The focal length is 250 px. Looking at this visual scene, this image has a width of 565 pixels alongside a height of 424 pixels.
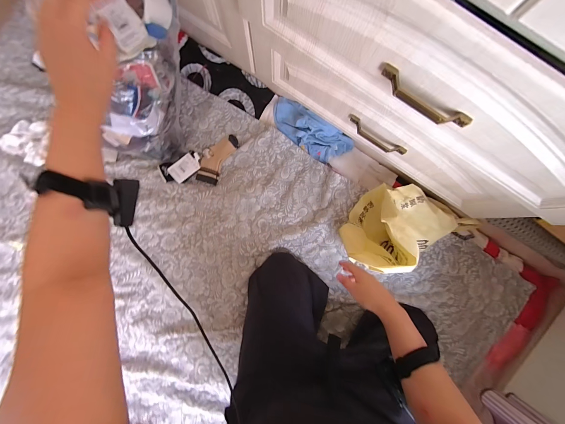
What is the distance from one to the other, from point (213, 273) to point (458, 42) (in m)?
0.74

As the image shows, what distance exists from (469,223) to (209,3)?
0.92 m

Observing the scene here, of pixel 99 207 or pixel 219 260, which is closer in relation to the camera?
pixel 99 207

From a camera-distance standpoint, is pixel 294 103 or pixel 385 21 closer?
pixel 385 21

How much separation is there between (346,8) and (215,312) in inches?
30.76

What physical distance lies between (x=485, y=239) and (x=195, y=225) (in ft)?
2.99

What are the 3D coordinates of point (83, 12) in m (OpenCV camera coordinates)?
(-0.215, -0.216, 0.268)

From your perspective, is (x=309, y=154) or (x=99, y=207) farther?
(x=309, y=154)

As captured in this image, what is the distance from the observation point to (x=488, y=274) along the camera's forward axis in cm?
77.3

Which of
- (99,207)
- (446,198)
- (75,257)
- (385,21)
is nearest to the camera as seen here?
(75,257)

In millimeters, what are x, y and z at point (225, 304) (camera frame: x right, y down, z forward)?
(-174, 285, 764)

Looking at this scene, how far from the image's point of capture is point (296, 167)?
77.9cm

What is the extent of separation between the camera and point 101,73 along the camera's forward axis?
291 mm

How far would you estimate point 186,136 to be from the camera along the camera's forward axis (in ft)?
2.59

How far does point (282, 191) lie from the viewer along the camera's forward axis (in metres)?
0.77

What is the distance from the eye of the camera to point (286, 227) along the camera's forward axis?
766 millimetres

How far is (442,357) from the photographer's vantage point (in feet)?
2.54

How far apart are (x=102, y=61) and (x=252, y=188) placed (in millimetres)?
490

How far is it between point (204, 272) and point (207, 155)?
359mm

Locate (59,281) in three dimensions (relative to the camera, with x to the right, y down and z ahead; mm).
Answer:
(-231, 72, 257)

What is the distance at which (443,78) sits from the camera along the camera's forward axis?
35.3cm

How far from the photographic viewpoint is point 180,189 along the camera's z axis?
76.6 cm

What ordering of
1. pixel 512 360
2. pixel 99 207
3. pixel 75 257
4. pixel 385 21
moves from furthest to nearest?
pixel 512 360 > pixel 385 21 > pixel 99 207 > pixel 75 257
